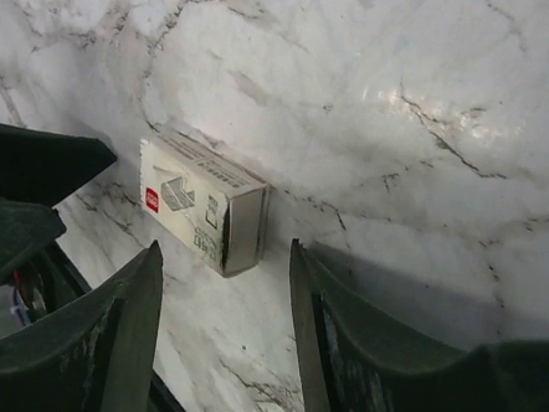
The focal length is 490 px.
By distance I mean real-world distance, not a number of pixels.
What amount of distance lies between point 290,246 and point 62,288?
28.2 centimetres

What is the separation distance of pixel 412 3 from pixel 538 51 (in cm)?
2.8

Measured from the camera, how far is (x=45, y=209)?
17.0 centimetres

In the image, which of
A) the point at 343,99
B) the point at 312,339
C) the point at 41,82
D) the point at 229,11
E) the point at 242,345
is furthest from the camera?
the point at 41,82

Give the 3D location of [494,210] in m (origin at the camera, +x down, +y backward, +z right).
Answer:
(0.001, -0.104, 0.046)

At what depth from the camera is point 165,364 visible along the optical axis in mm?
261

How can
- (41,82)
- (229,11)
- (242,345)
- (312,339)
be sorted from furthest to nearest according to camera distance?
(41,82), (242,345), (229,11), (312,339)

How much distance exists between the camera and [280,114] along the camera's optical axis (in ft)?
0.471

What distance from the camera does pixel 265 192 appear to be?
6.09 inches

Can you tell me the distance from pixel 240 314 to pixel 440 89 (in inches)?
4.65

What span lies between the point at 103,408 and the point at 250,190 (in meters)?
0.080

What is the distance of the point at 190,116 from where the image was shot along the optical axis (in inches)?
7.02

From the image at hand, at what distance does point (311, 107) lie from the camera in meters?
0.133

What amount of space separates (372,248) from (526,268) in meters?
0.039

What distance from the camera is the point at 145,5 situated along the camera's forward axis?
7.16 inches

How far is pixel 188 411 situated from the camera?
0.253 m

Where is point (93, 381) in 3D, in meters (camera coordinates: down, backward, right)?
(0.029, -0.080, -0.030)

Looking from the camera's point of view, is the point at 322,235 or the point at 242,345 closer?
the point at 322,235

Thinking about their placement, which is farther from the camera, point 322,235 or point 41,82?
point 41,82

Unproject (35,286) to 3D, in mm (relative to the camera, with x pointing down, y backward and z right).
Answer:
(70, -412, -208)

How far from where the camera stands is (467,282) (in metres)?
0.113

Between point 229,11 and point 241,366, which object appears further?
point 241,366

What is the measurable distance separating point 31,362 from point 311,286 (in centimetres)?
6.2
